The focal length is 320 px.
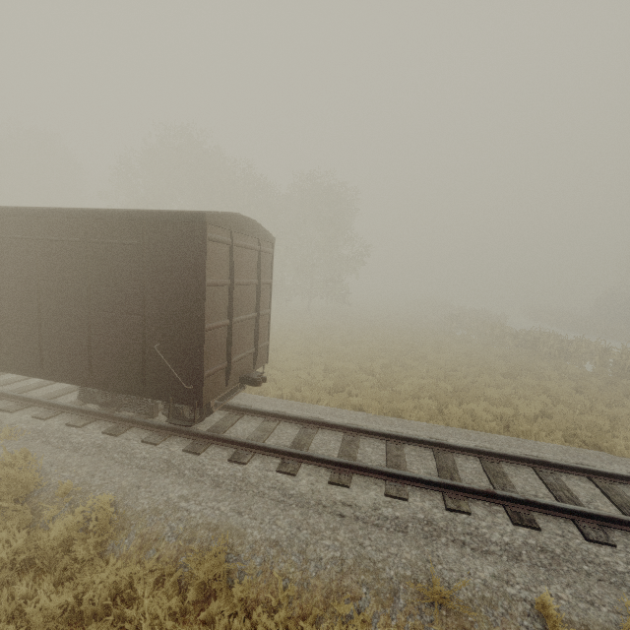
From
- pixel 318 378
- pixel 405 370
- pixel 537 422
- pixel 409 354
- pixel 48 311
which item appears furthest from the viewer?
pixel 409 354

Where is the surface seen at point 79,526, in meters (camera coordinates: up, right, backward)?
(-3.36, -3.75, -5.02)

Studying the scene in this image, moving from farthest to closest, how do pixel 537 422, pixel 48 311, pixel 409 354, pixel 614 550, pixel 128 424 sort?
pixel 409 354 → pixel 537 422 → pixel 128 424 → pixel 48 311 → pixel 614 550

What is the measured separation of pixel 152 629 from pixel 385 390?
9.75 metres

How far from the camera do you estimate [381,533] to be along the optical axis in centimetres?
503

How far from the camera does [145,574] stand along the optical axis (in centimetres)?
425

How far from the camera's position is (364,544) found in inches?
188

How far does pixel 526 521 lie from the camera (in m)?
5.21

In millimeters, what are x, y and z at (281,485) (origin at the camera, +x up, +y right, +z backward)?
(-3141, -625, -5793)

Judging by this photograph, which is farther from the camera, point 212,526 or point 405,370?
point 405,370

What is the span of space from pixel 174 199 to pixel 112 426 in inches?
999

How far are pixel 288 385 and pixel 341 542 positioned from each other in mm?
6615

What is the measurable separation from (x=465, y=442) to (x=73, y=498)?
8226 millimetres

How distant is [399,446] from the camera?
729 cm

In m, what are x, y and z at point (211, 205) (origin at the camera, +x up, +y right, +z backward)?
(9.65, -9.13, -27.70)

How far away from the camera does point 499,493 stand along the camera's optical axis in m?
5.60

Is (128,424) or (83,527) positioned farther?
(128,424)

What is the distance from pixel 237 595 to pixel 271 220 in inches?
1090

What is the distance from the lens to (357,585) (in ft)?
13.9

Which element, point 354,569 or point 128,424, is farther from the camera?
point 128,424

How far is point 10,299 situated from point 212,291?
15.8 ft

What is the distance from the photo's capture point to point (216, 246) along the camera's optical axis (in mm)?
6113
